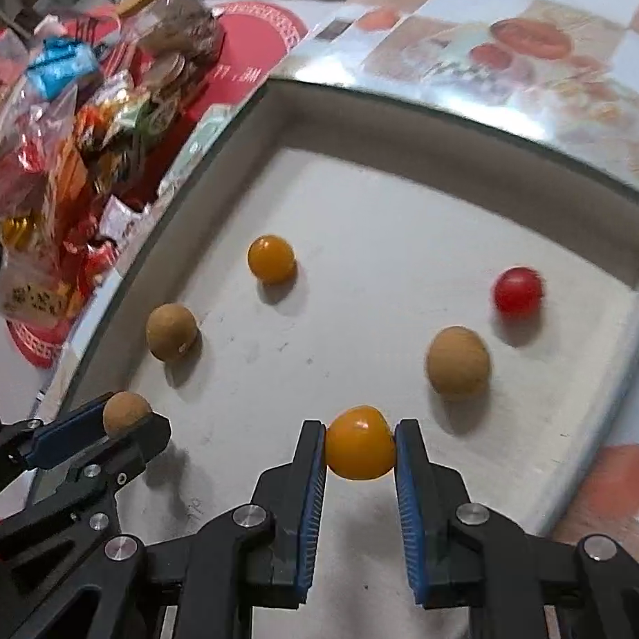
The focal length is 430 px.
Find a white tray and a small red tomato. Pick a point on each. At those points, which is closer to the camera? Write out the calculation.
White tray: at (404, 209), depth ~ 18.8 cm
Small red tomato: at (519, 290), depth ~ 14.8 cm
Compare the depths: 14.8 < 18.8
Answer: small red tomato
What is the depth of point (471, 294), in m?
0.169
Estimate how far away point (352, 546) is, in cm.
15.5
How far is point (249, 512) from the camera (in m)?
0.077
